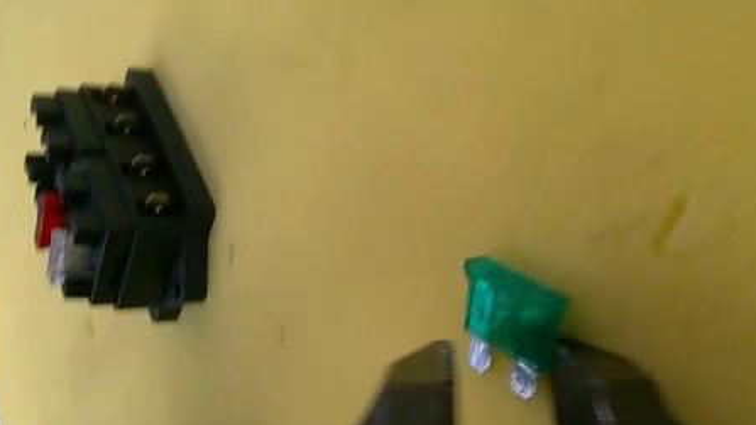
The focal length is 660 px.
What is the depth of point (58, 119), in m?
0.19
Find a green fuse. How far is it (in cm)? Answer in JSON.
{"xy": [509, 305], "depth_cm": 9.7}
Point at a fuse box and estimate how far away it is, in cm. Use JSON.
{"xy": [124, 193], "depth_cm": 17.8}
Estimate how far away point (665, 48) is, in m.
0.08
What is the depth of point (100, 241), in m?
0.17
